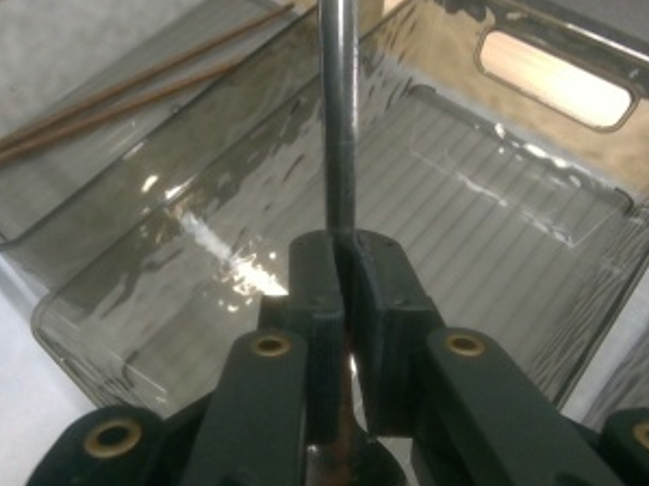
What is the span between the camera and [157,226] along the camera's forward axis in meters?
0.191

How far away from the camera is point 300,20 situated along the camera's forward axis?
9.41 inches

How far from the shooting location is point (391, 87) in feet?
0.962

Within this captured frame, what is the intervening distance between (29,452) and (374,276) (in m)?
0.215

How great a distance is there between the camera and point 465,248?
10.18 inches

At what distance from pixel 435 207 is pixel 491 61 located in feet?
0.295

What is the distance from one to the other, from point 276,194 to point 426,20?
0.135 m

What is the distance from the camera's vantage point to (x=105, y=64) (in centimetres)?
33.2

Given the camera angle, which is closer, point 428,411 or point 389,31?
point 428,411

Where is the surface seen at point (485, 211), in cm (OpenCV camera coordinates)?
(9.0, -1.8, 27.0)

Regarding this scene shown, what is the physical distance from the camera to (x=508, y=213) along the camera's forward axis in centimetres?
26.9

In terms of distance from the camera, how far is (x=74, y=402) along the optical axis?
0.222 metres

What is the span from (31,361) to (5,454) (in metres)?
0.043

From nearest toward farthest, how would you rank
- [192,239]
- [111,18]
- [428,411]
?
[428,411], [192,239], [111,18]

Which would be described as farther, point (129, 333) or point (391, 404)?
point (129, 333)

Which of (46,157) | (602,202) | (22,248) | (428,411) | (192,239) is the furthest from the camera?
(46,157)

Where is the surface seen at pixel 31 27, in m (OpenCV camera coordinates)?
(-0.181, -0.133, 0.278)

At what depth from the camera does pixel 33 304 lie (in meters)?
0.246

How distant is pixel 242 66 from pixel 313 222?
92 mm

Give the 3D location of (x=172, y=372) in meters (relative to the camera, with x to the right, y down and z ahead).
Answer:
(-0.074, 0.063, 0.227)

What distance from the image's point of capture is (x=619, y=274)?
0.182 m

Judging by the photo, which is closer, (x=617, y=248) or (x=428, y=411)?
(x=428, y=411)

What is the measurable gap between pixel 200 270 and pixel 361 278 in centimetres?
17.0
